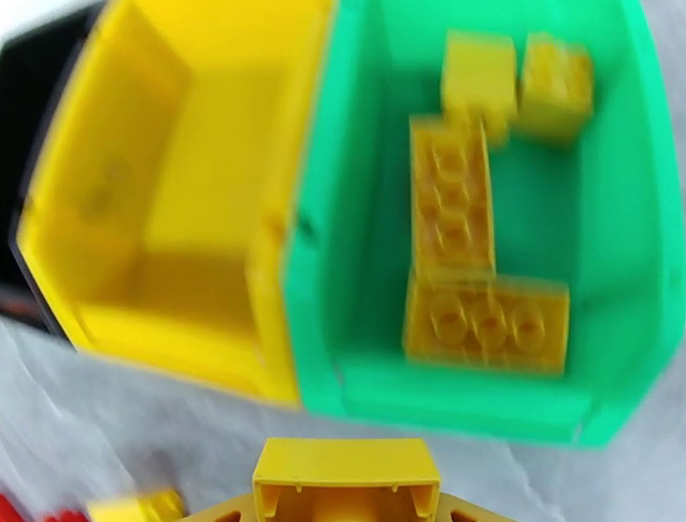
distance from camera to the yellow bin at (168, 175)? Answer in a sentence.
The distance from the camera to the yellow bin at (168, 175) comes out to 9.2 inches.
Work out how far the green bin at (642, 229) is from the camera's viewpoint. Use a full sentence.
The range from the camera to the green bin at (642, 229) is 4.8 inches.
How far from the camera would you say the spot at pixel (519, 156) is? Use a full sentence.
Measured from the camera, the spot at pixel (519, 156) is 7.8 inches away.
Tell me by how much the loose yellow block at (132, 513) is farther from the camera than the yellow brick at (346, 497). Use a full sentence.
Compared with the yellow brick at (346, 497), the loose yellow block at (132, 513) is farther from the lens by 4.0 inches.
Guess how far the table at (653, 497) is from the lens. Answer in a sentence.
The distance from the camera to the table at (653, 497) comes out to 6.0 inches.
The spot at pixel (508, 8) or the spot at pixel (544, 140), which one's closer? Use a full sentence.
Checking the spot at pixel (544, 140) against the spot at pixel (508, 8), the one with less depth is the spot at pixel (508, 8).
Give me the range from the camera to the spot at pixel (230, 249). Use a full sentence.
The depth at the spot at pixel (230, 249) is 8.5 inches.
